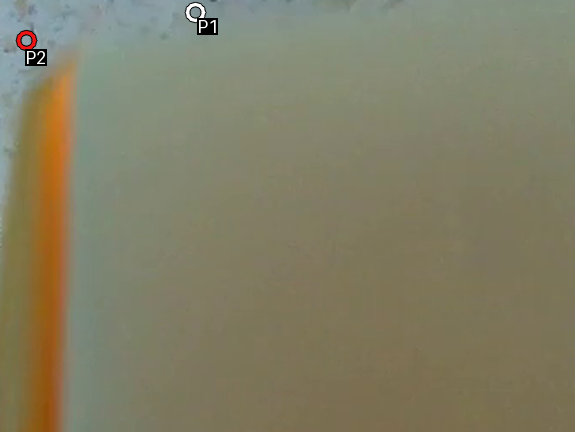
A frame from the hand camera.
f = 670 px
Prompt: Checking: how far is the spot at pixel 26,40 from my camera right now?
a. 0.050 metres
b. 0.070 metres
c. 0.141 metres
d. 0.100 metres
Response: d.

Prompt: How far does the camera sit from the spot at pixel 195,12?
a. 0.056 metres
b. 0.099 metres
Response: b.

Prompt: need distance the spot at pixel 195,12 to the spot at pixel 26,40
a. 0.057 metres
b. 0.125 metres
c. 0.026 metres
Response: c.

